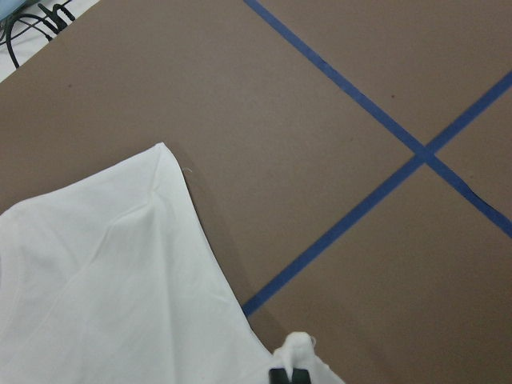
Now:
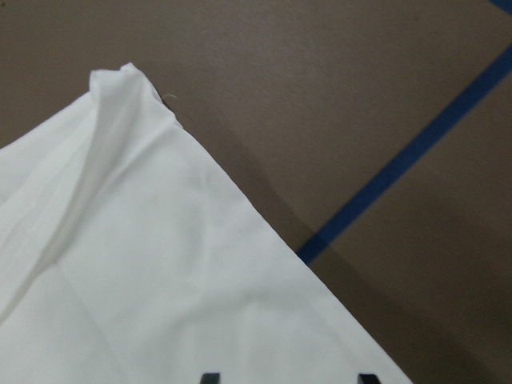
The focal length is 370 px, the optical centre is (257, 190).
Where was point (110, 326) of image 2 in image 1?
[122, 328]
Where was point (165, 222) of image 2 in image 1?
[174, 254]
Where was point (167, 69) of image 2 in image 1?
[187, 149]
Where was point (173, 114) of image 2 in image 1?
[188, 180]
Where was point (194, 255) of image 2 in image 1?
[192, 279]
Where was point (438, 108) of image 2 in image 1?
[360, 196]
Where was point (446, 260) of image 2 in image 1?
[358, 294]
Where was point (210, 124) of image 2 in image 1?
[213, 190]
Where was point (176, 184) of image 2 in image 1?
[185, 228]
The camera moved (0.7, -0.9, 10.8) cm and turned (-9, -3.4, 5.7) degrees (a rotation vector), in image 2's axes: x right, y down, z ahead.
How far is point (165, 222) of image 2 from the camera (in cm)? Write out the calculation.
Match in image 1: (174, 254)
Lens distortion: small
With the camera's turn undone = (174, 254) rotated by (9, 3.4, -5.7) degrees = (202, 202)
Disparity in x = 202 − 165 = 37 px
Pixels from centre = 202 − 257 = -55 px
Depth = (focal length × move right − pixels from centre × move ahead) ÷ disparity = (370 × 0.7 − (-55) × 10.8) ÷ 37 = (259 − (-594)) ÷ 37 = 853 ÷ 37 = 23.1 cm
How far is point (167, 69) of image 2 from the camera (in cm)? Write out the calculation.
Match in image 1: (187, 149)
Lens distortion: small
With the camera's turn undone = (187, 149) rotated by (9, 3.4, -5.7) degrees = (201, 96)
Disparity in x = 201 − 167 = 34 px
Pixels from centre = 201 − 257 = -56 px
Depth = (focal length × move right − pixels from centre × move ahead) ÷ disparity = (370 × 0.7 − (-56) × 10.8) ÷ 34 = (259 − (-604.8)) ÷ 34 = 863.8 ÷ 34 = 25.4 cm
